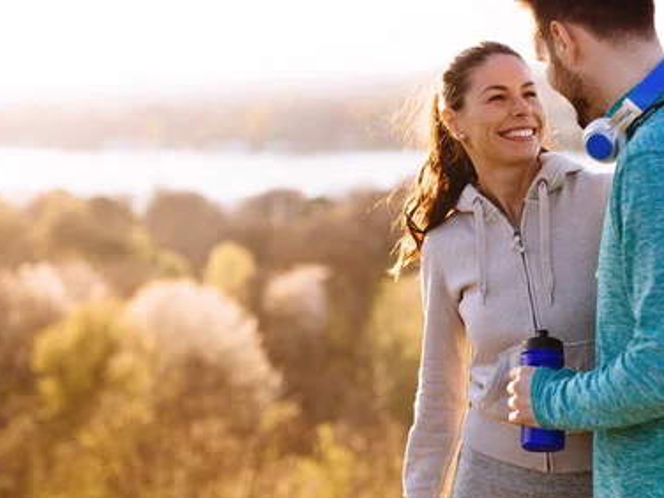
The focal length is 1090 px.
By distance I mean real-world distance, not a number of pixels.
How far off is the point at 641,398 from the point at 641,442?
0.47 feet

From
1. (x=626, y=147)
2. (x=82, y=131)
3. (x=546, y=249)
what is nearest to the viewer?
(x=626, y=147)

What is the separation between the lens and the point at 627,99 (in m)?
1.63

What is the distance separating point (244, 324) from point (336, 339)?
14.5 ft

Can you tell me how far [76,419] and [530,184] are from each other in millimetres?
18382

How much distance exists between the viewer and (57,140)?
29.6 meters

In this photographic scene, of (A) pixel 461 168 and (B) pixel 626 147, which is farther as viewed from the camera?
(A) pixel 461 168

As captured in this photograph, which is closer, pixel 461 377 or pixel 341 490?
pixel 461 377

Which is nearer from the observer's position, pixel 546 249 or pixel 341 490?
pixel 546 249

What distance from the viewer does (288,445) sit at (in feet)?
61.1

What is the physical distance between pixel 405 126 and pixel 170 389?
15.7 metres

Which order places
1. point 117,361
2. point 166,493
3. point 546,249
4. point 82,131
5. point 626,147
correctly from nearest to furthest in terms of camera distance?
point 626,147
point 546,249
point 166,493
point 117,361
point 82,131

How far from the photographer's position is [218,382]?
63.0 feet

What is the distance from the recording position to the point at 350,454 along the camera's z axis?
16718 millimetres

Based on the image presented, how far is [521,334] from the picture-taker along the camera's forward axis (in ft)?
6.89

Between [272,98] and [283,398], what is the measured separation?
9.15 m

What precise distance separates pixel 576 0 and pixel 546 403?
63 cm

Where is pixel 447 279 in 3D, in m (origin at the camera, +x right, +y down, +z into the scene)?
(0.24, 0.06, 2.27)

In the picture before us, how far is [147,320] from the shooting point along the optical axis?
20964mm

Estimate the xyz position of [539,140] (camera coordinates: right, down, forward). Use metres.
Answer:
(0.43, -0.22, 2.25)

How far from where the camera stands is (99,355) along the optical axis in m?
21.3

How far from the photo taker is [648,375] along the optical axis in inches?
60.1

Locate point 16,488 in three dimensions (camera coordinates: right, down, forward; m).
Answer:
(-5.01, 3.81, 17.37)
